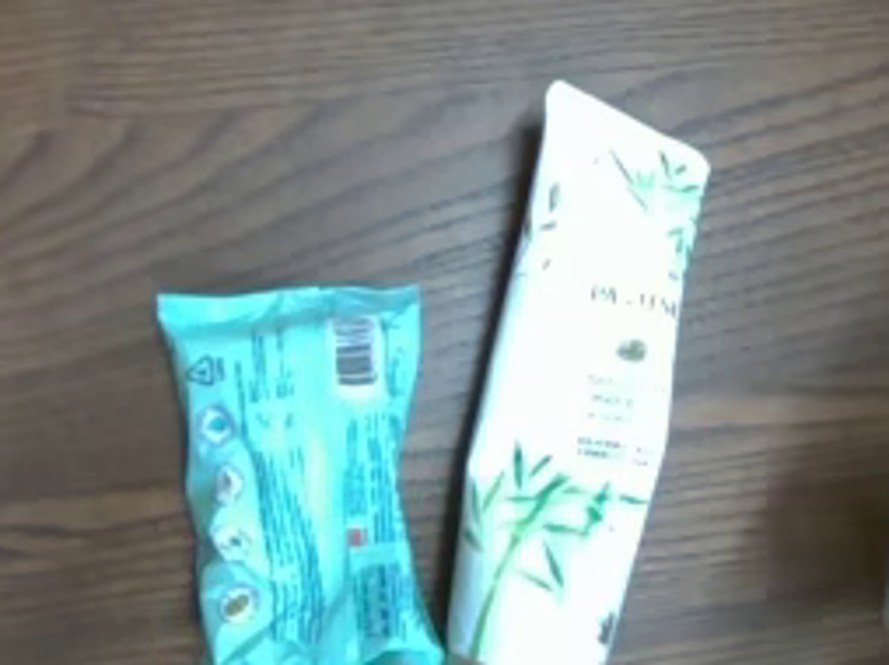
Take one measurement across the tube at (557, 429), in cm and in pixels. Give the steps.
Actual span ~ 6.0 cm
Opposite edges: (481, 413), (662, 453)
Span in pixels = sqrt((662 - 481)**2 + (453 - 413)**2) = 185 px
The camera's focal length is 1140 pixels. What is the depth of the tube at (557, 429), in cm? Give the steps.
Depth = focal length * actual span / span in pixels = 1140 * 6.0 / 185 = 37.0 cm
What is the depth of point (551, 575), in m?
0.348
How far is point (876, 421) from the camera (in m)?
0.416
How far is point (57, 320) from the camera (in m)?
0.374
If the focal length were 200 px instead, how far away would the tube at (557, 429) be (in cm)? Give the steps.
Depth = focal length * actual span / span in pixels = 200 * 6.0 / 185 = 6.5 cm
